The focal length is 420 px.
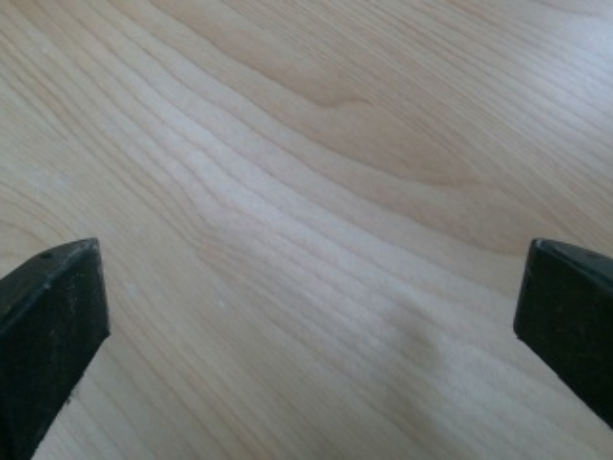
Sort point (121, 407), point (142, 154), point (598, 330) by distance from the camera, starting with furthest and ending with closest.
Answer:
point (142, 154), point (121, 407), point (598, 330)

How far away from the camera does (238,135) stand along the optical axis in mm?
152

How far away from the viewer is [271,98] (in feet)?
0.517

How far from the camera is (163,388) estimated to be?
0.401 feet

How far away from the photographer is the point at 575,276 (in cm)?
7.9

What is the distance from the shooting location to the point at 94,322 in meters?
0.085

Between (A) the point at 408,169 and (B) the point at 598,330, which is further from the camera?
(A) the point at 408,169

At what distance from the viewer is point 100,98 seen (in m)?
0.155

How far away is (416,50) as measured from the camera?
167mm

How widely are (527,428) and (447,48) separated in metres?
0.136

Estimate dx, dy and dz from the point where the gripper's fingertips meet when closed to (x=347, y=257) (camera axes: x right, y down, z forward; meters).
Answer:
(0.013, 0.003, 0.026)

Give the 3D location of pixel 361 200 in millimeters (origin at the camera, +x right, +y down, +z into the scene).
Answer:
(19, -10, 145)

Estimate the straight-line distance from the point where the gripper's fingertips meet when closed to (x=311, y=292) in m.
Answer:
0.025

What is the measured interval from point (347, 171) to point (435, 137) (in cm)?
3.5

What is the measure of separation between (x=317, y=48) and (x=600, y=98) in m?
0.108

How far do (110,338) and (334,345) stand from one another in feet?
0.229

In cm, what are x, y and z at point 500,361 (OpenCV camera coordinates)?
(5.8, 4.0, 13.0)

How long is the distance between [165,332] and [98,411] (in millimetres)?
29

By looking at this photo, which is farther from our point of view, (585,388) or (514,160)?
(514,160)

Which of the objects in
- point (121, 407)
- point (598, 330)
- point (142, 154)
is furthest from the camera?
point (142, 154)

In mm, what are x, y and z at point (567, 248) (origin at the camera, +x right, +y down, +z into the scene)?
(51, 4, 86)

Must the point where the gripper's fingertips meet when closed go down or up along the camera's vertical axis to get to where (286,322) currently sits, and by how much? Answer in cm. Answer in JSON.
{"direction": "down", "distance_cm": 2.3}

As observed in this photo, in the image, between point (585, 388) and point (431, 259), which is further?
point (431, 259)

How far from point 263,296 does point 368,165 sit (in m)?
0.059

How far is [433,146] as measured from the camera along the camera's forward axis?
15.3cm

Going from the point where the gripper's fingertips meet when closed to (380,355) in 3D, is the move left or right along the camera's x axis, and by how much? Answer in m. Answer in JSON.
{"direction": "right", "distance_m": 0.021}

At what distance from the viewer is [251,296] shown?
0.133 metres
